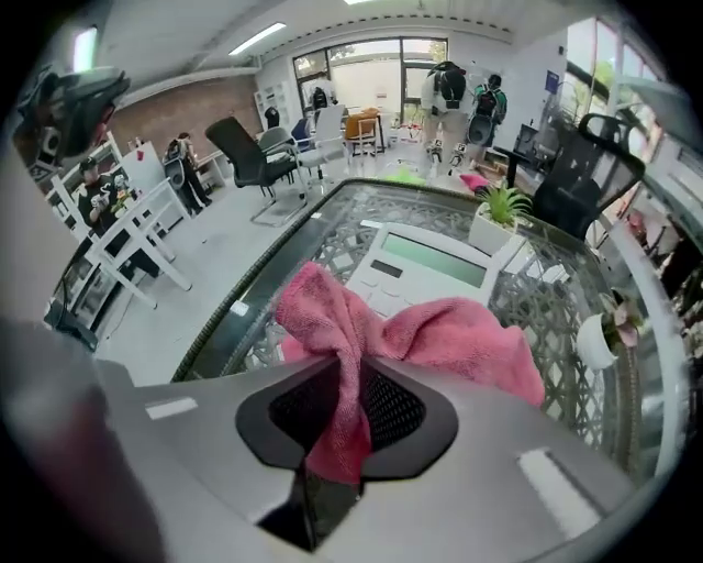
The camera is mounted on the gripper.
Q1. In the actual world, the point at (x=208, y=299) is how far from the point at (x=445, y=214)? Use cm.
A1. about 151.7 cm

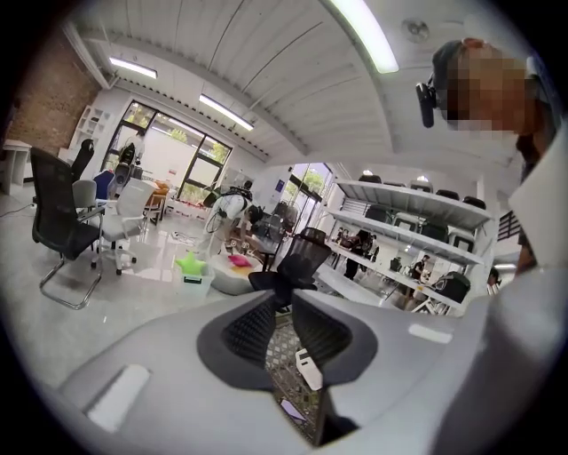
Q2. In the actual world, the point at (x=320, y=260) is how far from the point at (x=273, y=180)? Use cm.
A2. about 413.2 cm

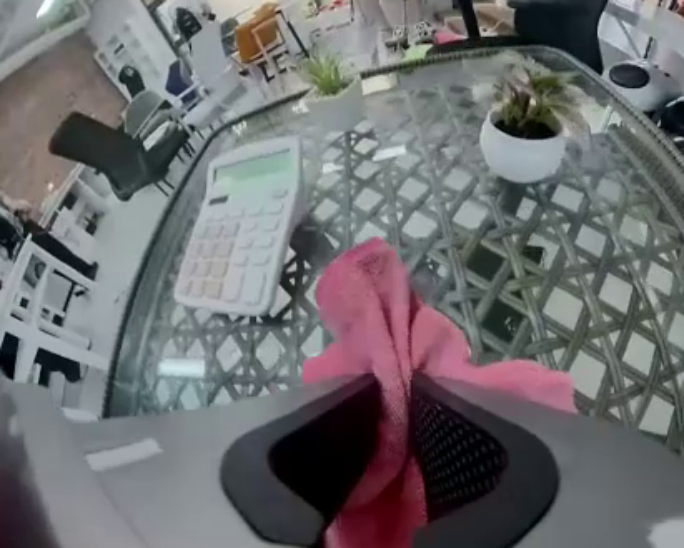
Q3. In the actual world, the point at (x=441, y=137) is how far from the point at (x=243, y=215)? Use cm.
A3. about 20.5 cm

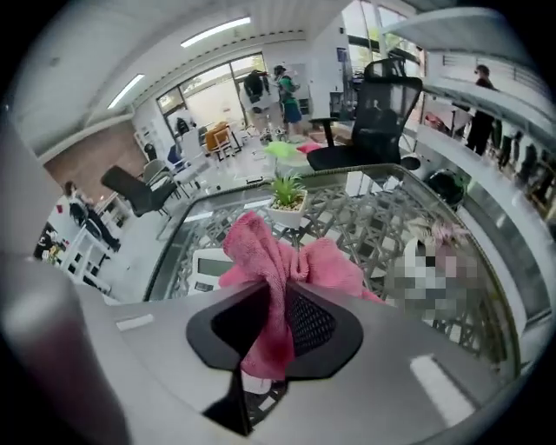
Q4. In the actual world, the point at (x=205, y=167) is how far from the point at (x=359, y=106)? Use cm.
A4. about 176.2 cm

